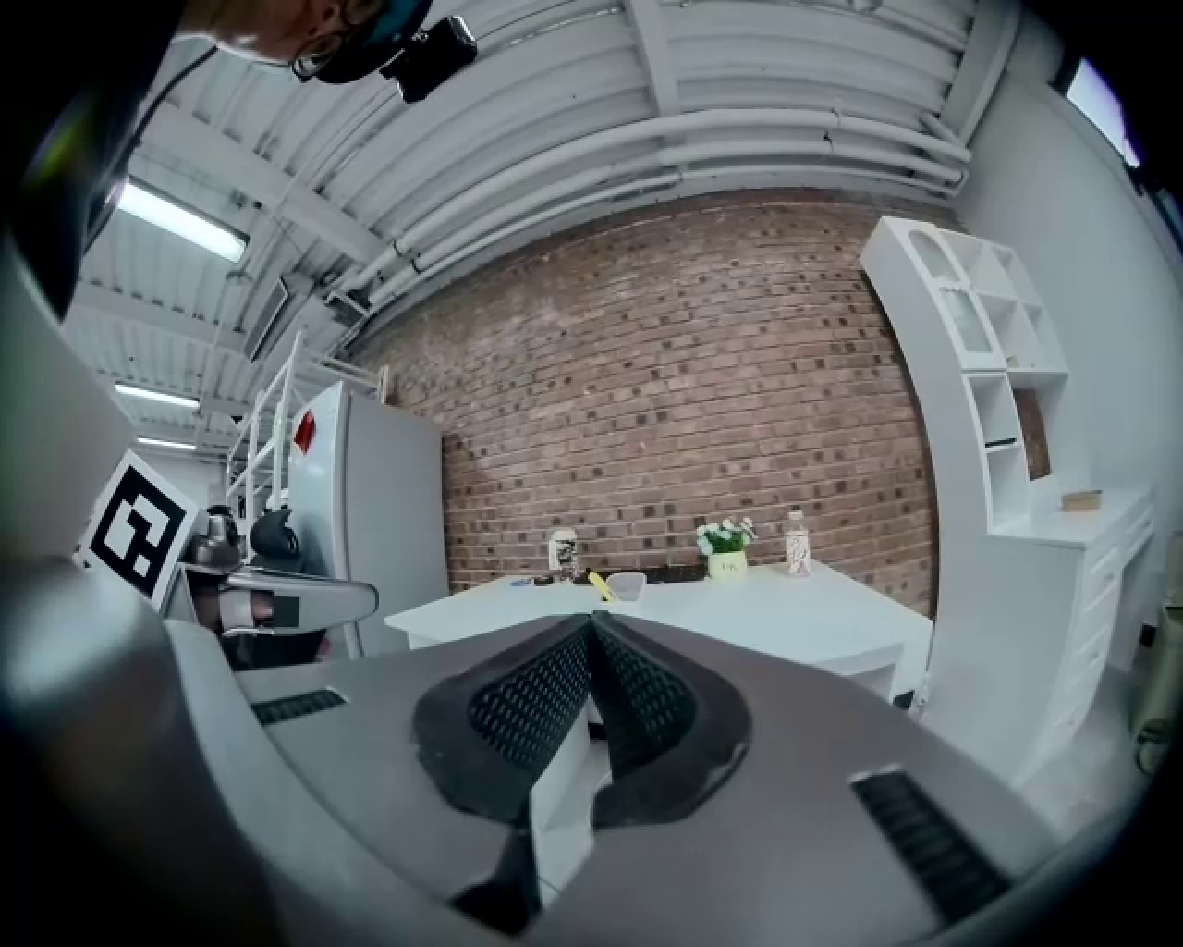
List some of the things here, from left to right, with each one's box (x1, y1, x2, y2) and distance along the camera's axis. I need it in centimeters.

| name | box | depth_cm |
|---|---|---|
| white refrigerator | [288, 383, 449, 658] | 85.0 |
| clear plastic bowl | [606, 572, 647, 603] | 64.3 |
| white flower pot | [708, 549, 749, 581] | 76.2 |
| clear glass bottle | [786, 509, 811, 577] | 63.4 |

